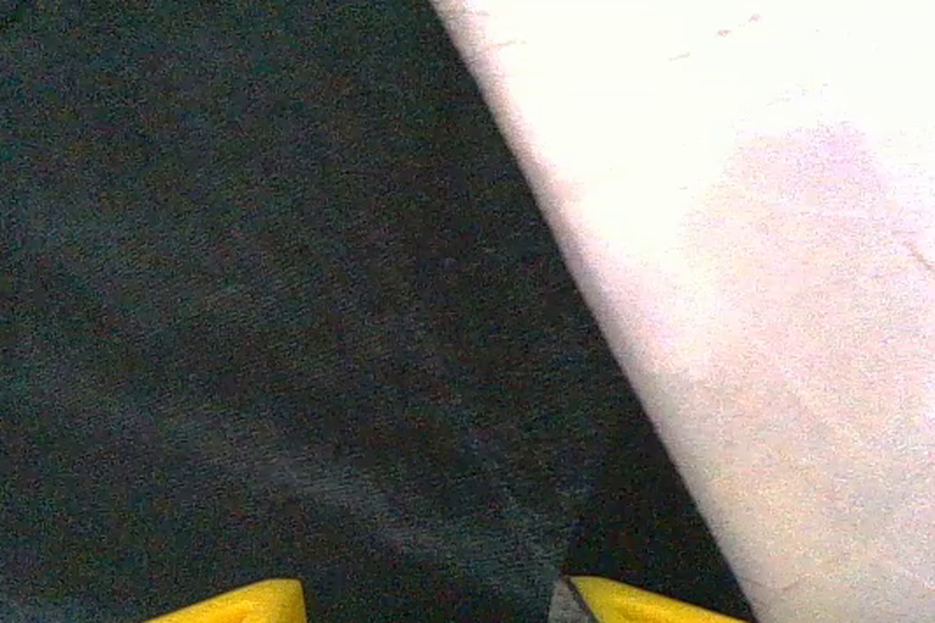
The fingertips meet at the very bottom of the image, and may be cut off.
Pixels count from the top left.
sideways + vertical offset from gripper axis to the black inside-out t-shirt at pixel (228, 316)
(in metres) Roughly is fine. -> left by 0.03 and up by 0.03
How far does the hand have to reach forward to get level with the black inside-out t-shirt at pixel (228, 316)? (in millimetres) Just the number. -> 39
